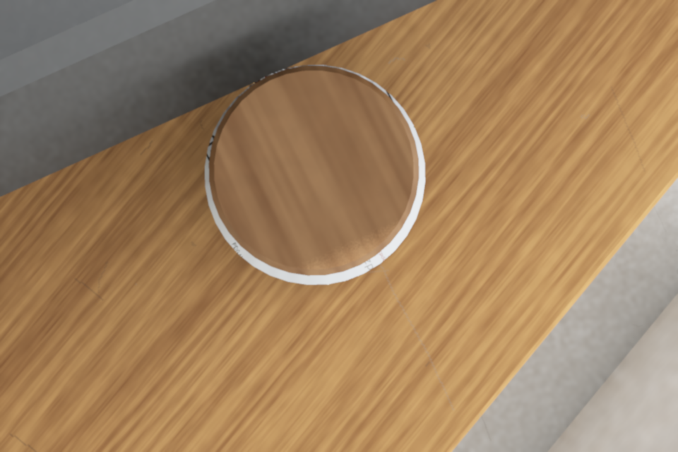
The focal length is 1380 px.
[request] Determine the distance from the jar near <314, 174> to the surface at <367, 362>.
[reply] ~131 mm
[request] Please tell me the depth of the jar near <314, 174> as seen from the camera.
[reply] About 467 mm from the camera.
[request] What depth does the camera see the surface at <413, 195> at?
[reply] It's about 467 mm away.
[request] Need depth of the surface at <276, 10> from the camera.
[reply] Somewhere near 459 mm.
[request] Which is the closer of the two, the surface at <87, 71> or the surface at <340, 18>?
[reply] Pretty sure it's the surface at <87, 71>.
